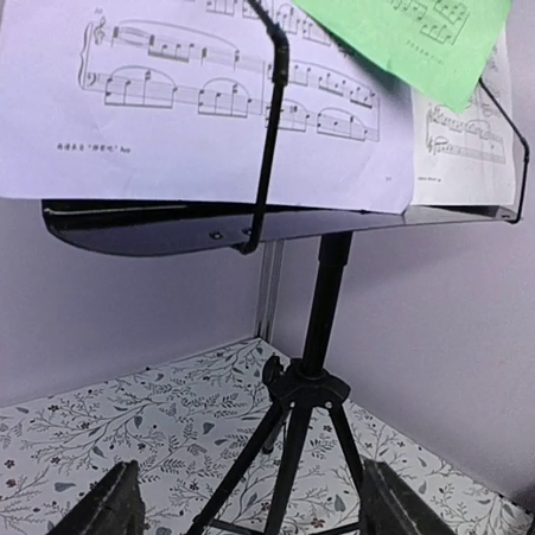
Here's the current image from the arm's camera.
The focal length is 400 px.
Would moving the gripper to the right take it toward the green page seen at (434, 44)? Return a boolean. true
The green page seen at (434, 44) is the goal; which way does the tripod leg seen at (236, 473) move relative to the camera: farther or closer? closer
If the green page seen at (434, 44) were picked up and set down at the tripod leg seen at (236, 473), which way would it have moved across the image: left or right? left
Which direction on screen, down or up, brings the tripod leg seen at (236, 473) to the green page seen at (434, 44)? up
